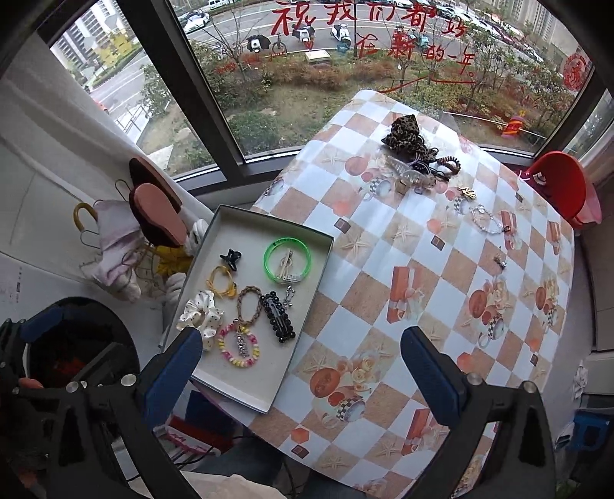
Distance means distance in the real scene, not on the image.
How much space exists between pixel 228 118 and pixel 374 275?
28.58 inches

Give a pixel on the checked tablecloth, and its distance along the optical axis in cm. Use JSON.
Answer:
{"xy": [422, 276], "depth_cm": 36.2}

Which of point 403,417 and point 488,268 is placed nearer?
point 403,417

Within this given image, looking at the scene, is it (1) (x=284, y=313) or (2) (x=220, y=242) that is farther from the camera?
(2) (x=220, y=242)

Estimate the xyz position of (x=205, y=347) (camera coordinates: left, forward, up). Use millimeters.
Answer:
(155, 342, -138)

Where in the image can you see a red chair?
[564,188]

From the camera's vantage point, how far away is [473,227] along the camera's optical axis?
37.2 cm

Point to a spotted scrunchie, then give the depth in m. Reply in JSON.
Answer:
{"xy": [200, 316], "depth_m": 0.359}

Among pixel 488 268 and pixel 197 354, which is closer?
pixel 197 354

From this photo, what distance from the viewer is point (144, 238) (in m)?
0.581

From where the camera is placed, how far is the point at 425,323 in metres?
0.341

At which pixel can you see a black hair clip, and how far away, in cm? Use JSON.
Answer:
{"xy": [277, 317], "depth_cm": 35.7}

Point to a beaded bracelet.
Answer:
(238,344)

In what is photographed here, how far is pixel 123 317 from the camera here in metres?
0.682

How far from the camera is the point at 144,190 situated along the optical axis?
0.455 meters

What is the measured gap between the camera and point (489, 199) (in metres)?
0.384

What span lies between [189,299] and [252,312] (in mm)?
122

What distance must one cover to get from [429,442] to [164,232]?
30.13 inches

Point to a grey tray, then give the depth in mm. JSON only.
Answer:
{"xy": [230, 378], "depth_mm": 347}

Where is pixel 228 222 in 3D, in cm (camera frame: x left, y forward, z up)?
(13.5, 42.1, 7.4)

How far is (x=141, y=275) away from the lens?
84.1cm

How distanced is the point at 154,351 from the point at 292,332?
0.835 metres

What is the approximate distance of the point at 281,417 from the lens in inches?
12.76
